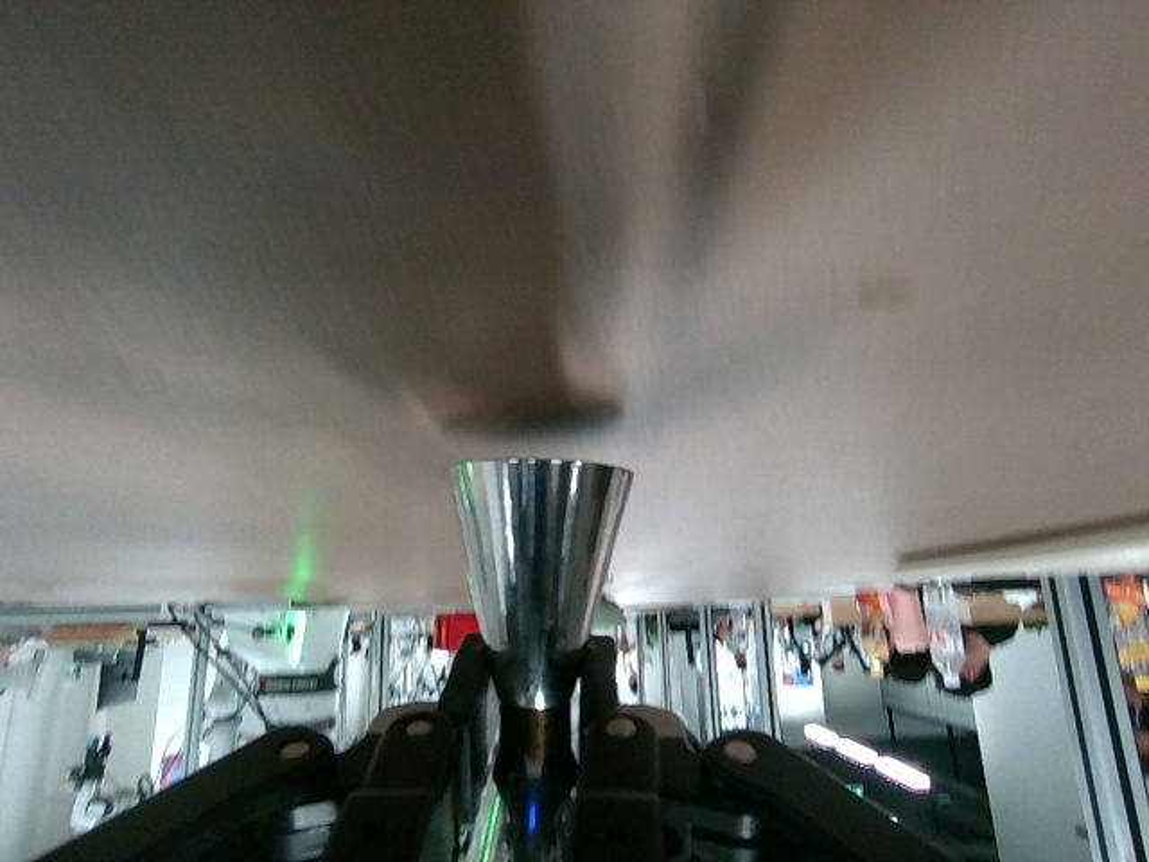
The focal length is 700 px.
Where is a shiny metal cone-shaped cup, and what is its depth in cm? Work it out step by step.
Location: (541, 519)
Edge pixels: (542, 460), (542, 708)
Size in the image = 708 - 460 = 248 px
Real size ≈ 5.0 cm
Depth = focal length · real size / size in the image = 700 · 5.0 / 248 = 14.1 cm
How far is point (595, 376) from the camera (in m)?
0.121
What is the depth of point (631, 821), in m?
0.088
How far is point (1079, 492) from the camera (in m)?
0.263
